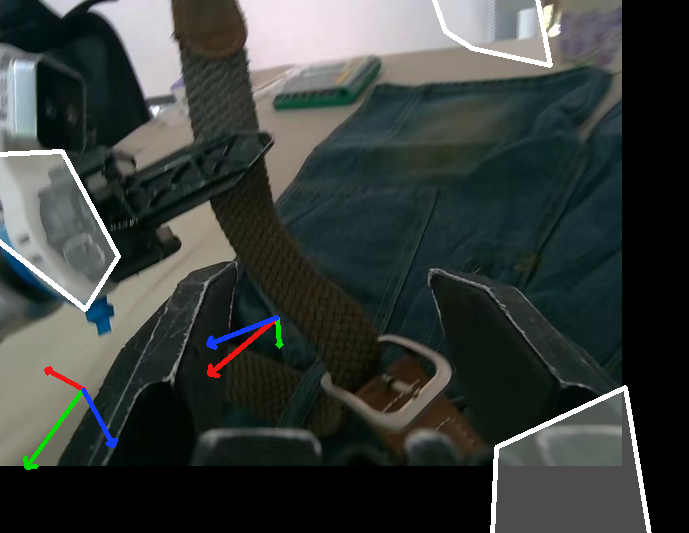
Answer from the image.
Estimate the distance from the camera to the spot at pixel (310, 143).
48.8 centimetres
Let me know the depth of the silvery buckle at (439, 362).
14.0 centimetres
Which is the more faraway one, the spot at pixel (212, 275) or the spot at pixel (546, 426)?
the spot at pixel (212, 275)
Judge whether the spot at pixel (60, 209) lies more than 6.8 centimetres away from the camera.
yes
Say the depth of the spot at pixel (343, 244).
31.8 centimetres
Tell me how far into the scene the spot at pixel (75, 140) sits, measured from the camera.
17.9 centimetres
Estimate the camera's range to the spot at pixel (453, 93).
45.7 centimetres
